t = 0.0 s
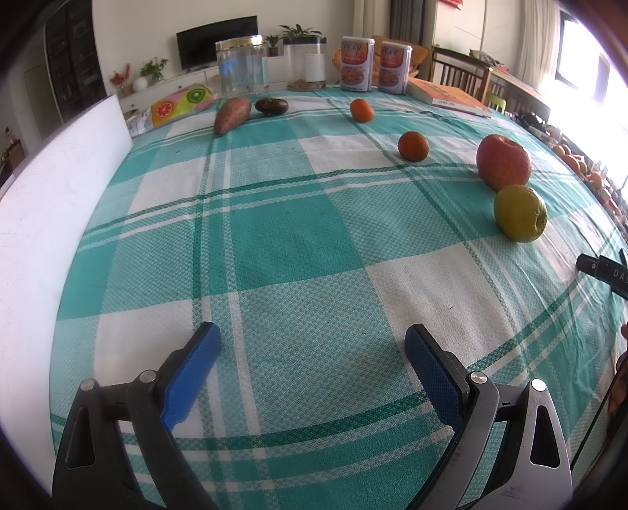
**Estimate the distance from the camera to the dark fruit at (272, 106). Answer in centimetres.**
27.6

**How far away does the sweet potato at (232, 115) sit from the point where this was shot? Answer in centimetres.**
25.1

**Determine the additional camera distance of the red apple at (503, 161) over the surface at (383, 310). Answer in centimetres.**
4.3

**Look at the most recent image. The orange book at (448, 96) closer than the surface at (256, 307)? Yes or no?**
no

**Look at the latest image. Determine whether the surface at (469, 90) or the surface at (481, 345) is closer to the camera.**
surface at (481, 345)

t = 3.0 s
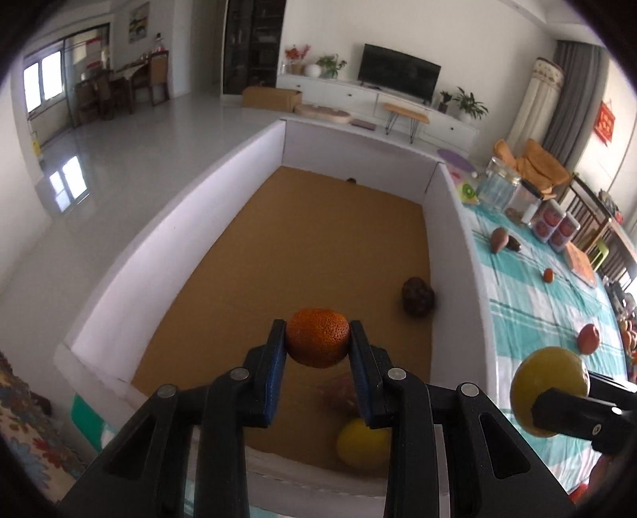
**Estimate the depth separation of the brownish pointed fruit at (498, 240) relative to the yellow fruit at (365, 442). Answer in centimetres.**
23.7

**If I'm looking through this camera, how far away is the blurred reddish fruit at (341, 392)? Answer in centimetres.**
18.5

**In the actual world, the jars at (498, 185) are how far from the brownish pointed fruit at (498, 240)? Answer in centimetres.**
17.0

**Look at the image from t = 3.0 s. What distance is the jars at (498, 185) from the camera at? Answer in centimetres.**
44.0

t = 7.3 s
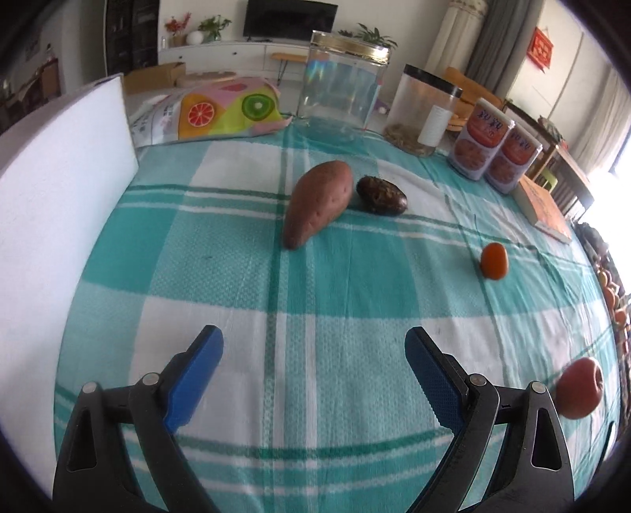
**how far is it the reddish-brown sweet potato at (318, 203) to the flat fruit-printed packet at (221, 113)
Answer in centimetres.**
15.9

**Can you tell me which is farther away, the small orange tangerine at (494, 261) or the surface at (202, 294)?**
small orange tangerine at (494, 261)

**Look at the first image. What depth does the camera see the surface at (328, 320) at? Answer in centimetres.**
11.9

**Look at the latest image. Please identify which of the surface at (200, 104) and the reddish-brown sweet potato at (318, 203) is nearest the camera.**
reddish-brown sweet potato at (318, 203)

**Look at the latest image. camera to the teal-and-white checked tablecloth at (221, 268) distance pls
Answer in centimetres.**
14.3

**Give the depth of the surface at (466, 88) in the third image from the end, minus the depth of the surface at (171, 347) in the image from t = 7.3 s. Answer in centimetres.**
122.7

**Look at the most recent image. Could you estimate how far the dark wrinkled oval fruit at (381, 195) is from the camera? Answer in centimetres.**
18.0

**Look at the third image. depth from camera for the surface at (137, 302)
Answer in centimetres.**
11.8

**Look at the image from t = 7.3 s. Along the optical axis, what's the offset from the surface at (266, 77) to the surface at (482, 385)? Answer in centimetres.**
-179.9

